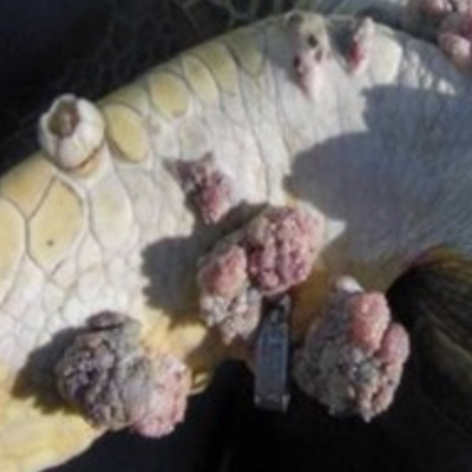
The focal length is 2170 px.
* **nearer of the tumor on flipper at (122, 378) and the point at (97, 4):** the tumor on flipper at (122, 378)
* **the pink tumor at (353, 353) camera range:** 20.1 inches
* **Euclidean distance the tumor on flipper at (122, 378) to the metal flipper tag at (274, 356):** 1.6 inches
